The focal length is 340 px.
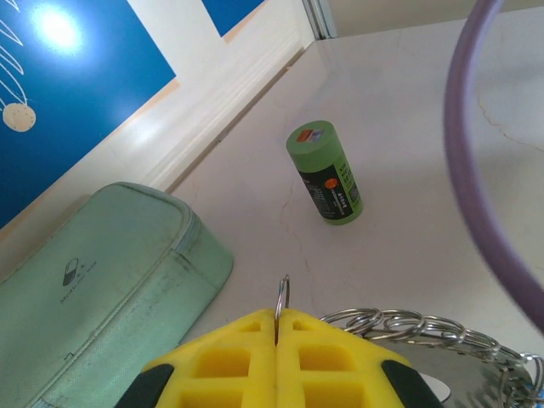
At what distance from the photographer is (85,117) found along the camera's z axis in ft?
1.597

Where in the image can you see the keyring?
[408, 325]

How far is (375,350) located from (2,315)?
0.444m

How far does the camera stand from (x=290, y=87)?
659 mm

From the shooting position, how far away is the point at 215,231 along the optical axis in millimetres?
454

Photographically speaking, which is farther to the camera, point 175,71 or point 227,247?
point 175,71

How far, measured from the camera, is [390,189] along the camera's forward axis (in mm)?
375

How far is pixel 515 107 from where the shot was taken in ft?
1.242

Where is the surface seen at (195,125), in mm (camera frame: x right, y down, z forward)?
(-145, -146, 624)

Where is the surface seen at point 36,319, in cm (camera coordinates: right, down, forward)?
(-24.1, 11.8, 33.7)

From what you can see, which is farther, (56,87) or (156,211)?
(56,87)

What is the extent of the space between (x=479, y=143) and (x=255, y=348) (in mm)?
387

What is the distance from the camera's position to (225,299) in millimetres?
367

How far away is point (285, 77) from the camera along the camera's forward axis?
2.296ft

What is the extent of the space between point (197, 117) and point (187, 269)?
0.370 m

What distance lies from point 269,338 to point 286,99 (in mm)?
605

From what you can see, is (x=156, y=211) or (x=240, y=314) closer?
(x=240, y=314)

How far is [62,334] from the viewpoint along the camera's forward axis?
0.999 feet
